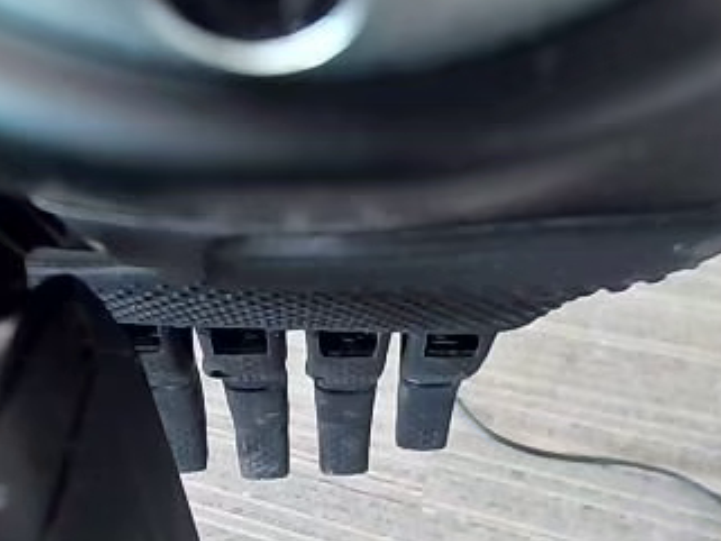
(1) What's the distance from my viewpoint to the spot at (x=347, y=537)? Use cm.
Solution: Maybe 60.1 cm.
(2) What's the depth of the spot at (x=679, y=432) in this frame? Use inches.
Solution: Its depth is about 22.6 in.
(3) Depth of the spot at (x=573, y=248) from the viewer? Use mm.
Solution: Approximately 73 mm.
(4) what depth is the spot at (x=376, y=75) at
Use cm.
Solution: 5.6 cm from the camera.
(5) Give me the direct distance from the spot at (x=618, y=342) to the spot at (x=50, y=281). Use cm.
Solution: It comes to 62.0 cm.
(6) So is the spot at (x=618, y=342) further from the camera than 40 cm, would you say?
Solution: Yes.
